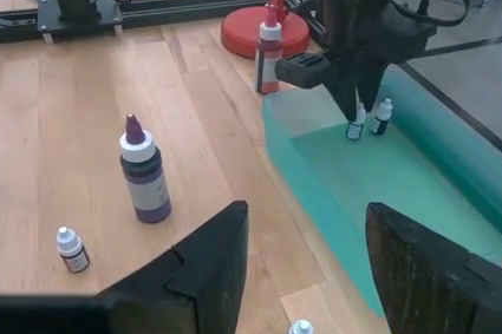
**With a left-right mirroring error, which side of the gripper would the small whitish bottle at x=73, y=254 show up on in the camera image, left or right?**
right

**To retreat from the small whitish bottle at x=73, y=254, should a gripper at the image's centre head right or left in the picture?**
right

